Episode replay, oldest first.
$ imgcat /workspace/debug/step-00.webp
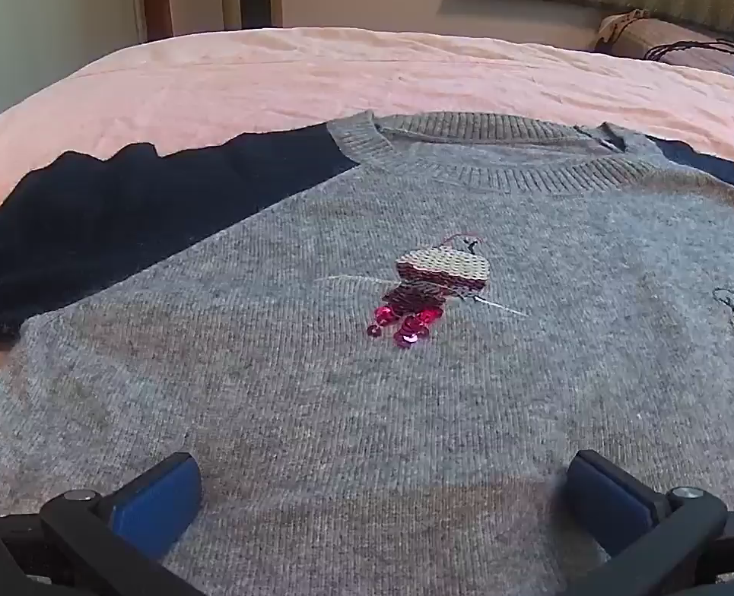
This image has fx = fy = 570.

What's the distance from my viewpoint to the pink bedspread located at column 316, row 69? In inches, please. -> 18.4
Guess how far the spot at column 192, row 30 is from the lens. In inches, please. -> 53.8
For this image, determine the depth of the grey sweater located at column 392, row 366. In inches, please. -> 6.8
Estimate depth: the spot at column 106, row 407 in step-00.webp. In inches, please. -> 6.1
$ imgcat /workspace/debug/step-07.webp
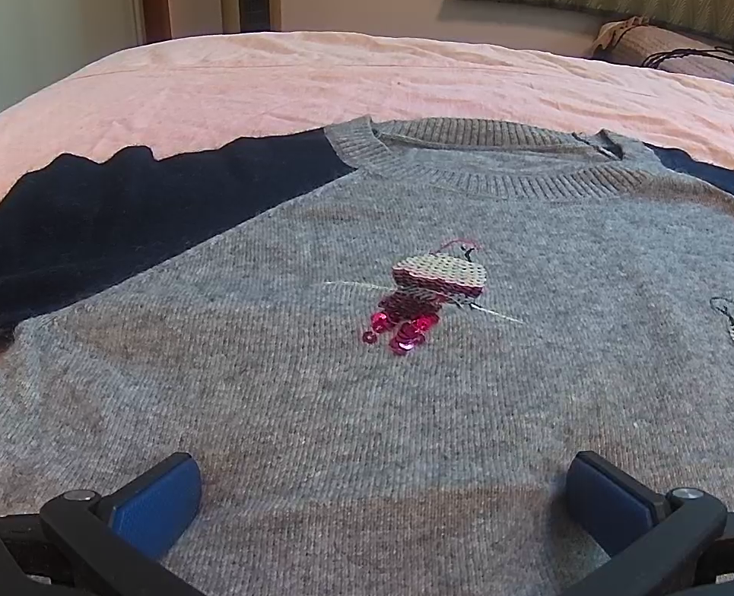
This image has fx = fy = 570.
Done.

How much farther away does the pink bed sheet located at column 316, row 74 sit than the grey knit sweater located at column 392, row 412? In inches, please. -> 12.0
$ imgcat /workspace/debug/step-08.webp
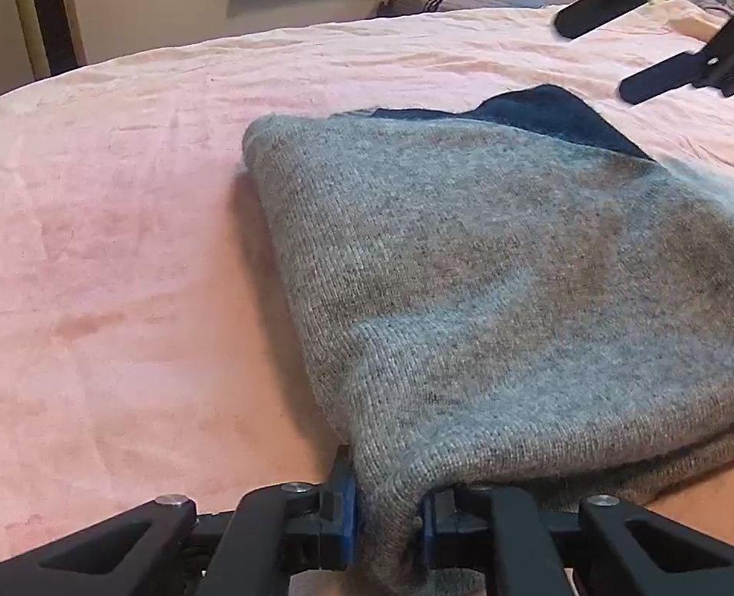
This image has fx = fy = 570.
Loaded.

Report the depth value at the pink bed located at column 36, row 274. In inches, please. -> 10.5
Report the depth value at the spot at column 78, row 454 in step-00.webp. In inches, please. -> 5.6
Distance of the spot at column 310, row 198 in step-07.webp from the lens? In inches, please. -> 10.4
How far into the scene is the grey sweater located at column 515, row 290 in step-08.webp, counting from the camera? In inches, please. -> 7.2
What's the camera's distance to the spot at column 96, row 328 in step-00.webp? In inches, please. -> 7.1
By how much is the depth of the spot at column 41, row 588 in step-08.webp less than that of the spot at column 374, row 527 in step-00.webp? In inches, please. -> 2.7
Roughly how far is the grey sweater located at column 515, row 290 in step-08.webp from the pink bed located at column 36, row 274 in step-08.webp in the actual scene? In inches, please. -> 9.4
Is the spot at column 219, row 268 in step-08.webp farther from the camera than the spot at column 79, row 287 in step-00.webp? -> yep
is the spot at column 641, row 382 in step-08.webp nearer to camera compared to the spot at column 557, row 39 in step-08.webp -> yep
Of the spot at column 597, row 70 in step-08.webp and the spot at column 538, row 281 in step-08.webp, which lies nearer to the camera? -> spot at column 538, row 281 in step-08.webp
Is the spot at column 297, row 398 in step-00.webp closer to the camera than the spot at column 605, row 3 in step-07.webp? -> yep
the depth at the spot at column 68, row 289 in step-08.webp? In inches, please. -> 10.0
